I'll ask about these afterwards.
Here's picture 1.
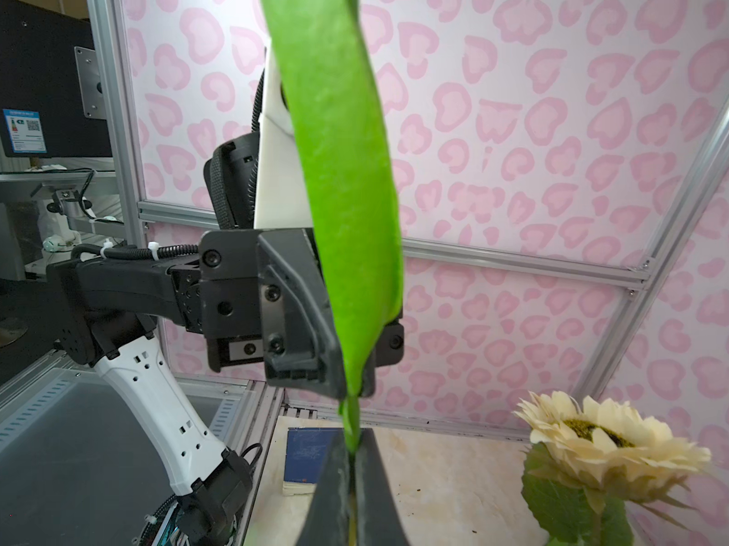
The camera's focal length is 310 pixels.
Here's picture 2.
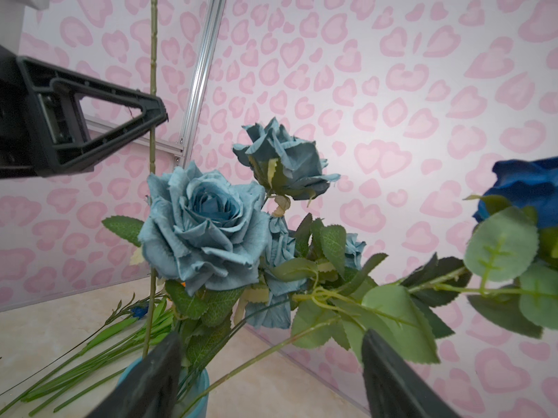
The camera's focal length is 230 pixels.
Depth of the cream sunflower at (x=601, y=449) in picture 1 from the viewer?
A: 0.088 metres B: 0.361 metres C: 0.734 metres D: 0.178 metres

D

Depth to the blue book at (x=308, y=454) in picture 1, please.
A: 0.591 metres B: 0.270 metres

A

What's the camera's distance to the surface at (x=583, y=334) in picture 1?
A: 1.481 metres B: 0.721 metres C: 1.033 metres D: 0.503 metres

B

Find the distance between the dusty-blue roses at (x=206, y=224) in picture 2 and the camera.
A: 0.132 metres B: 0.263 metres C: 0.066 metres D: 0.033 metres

A

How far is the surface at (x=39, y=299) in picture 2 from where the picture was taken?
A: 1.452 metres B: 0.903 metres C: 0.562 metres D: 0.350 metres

C

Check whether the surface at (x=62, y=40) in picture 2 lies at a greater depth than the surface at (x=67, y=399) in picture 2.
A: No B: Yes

B

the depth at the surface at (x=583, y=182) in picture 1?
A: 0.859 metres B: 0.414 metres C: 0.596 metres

C

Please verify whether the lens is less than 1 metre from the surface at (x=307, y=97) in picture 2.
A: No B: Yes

B

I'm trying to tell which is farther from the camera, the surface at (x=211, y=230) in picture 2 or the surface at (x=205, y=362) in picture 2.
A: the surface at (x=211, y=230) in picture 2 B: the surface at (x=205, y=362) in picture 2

B

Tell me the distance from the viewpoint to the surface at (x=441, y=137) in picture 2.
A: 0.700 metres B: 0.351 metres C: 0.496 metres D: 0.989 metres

C

